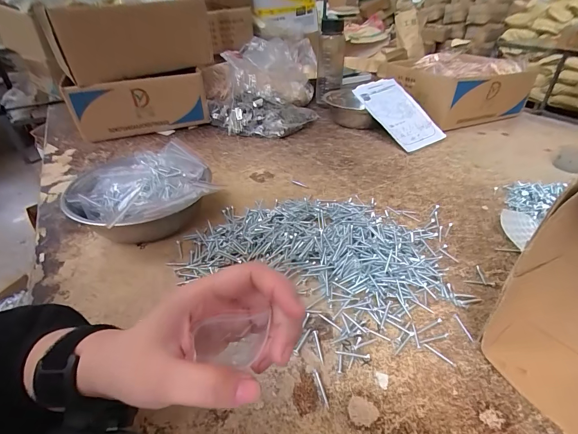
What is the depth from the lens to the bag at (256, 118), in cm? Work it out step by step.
Edges: (207, 104), (318, 118)
True span across the line of sight: about 29.0 cm
Apparent span = sqrt((318 - 207)^2 + (118 - 104)^2) = 112 px
Focal length: about 310 px
Depth = focal length * true span / apparent span = 310 * 29.0 / 112 = 80.3 cm
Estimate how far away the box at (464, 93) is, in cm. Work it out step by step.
Edges: (396, 82), (536, 67)
True span across the line of sight: about 39.5 cm
Apparent span = sqrt((536 - 396)^2 + (82 - 67)^2) = 141 px
Depth = focal length * true span / apparent span = 310 * 39.5 / 141 = 86.8 cm
